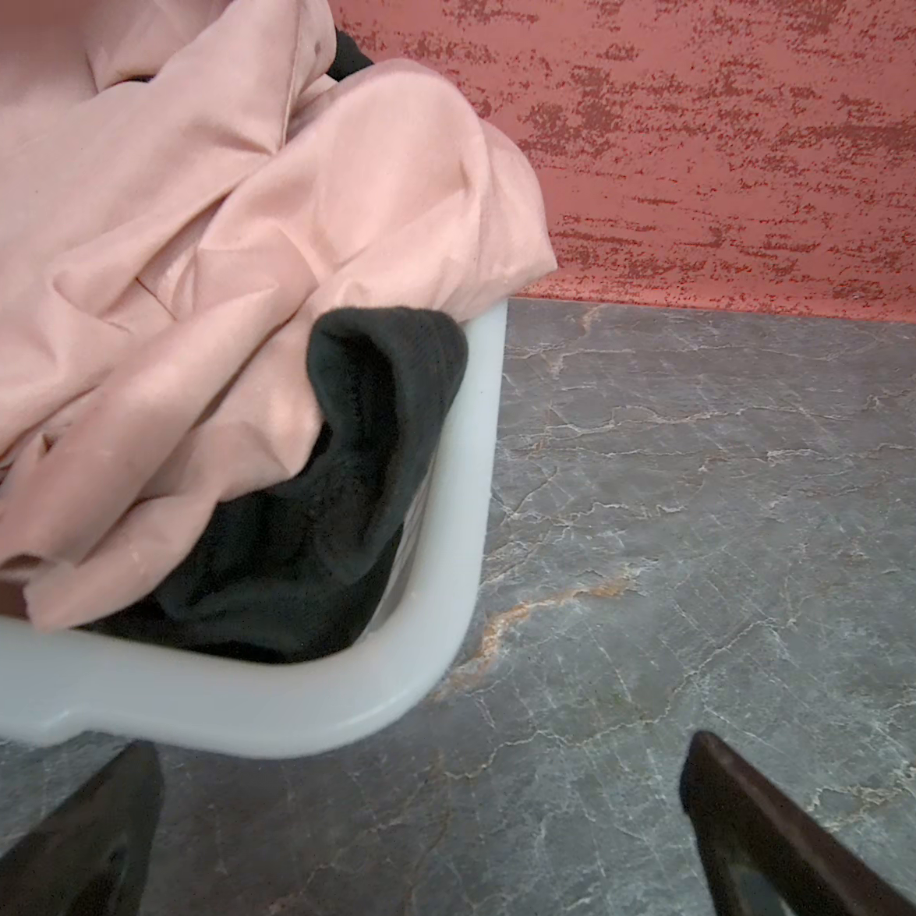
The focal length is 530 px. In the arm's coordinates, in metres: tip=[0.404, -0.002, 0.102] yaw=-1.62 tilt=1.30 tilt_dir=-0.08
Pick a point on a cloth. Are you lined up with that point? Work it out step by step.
Cloth: at (25, 261)
Where the gripper would land if lowered straight down: (385, 893)
Gap right in the image ≈ -0.117 m
Gap up in the image ≈ 0.116 m
Image right, in the arm's axes = (cos(yaw), sin(yaw)) = (cos(-1.62), sin(-1.62)) = (-0.049, -0.999)
Image up, in the arm's axes = (-sin(yaw), cos(yaw)) = (0.999, -0.049)
Move = gap right × image right + gap up × image up = -0.117 × (-0.049, -0.999) + 0.116 × (0.999, -0.049) = (0.122, 0.111) m
Goal = tip + move = (0.404, -0.002) + (0.122, 0.111) = (0.526, 0.109) m
Length of the move = √(0.122² + 0.111²) = 0.165 m
Lined up (within 0.02 m)? 0.165 ≥ 0.02, so no
